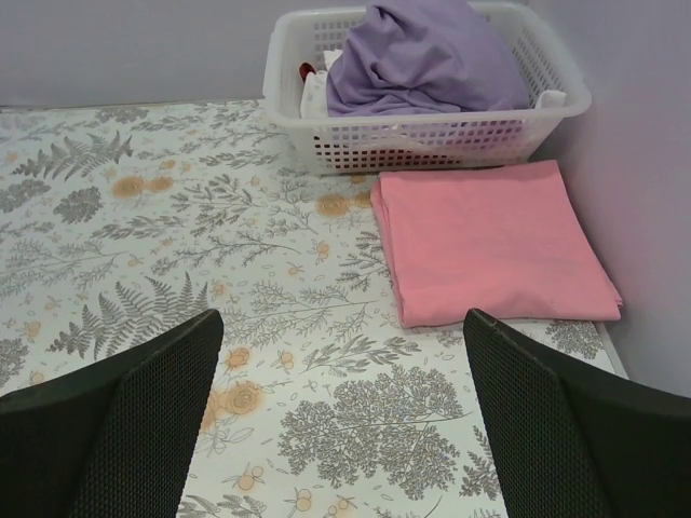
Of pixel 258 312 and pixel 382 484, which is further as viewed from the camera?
pixel 258 312

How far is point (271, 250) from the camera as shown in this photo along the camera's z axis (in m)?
0.464

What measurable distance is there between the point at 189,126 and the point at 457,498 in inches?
22.16

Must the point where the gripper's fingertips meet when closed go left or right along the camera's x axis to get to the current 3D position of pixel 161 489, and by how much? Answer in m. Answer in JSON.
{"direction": "left", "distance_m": 0.043}

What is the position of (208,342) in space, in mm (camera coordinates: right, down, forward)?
(-44, 25, 135)

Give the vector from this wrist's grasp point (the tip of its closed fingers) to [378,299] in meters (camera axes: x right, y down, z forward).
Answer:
(0.034, 0.016, 0.274)

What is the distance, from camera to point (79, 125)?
614mm

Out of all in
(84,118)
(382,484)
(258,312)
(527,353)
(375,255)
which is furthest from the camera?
(84,118)

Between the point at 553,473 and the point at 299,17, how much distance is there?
24.50 inches

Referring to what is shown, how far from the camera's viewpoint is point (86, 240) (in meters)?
0.481

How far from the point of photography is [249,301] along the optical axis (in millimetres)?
425

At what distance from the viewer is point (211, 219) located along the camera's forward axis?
19.46 inches

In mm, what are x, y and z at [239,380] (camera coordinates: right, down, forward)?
(-95, 104, 376)

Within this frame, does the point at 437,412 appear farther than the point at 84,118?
No

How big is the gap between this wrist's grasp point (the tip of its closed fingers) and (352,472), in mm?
230

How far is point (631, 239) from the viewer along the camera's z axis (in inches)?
15.88

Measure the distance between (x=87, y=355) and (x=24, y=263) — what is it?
0.156 meters

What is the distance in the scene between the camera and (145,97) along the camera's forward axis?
668 millimetres

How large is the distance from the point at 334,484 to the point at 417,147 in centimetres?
35.2

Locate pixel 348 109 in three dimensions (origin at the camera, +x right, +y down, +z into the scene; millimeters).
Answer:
(3, -174, 478)

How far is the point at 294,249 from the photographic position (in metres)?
0.464

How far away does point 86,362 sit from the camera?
15.36 inches

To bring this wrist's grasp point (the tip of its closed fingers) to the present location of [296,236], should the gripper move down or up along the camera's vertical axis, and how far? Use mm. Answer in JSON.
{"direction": "up", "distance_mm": 49}

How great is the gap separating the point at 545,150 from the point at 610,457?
21.64 inches

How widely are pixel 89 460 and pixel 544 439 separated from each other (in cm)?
8.8

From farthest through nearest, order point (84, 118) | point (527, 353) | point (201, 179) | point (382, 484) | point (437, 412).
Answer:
point (84, 118) → point (201, 179) → point (437, 412) → point (382, 484) → point (527, 353)

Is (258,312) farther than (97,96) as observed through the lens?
No
